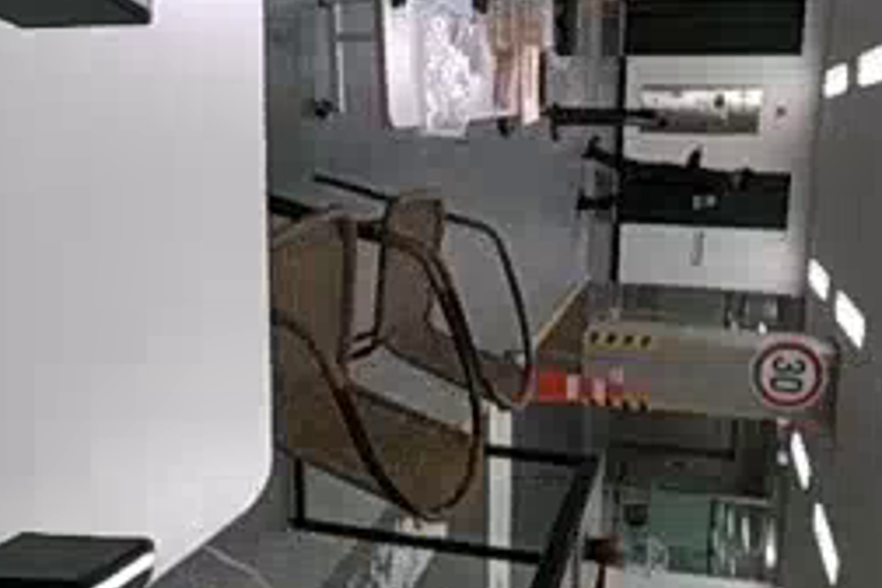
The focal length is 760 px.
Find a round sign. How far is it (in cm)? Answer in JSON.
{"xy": [789, 362], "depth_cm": 470.1}
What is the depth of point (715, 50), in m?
8.700
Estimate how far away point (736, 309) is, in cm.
931.5
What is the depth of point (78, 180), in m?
0.455
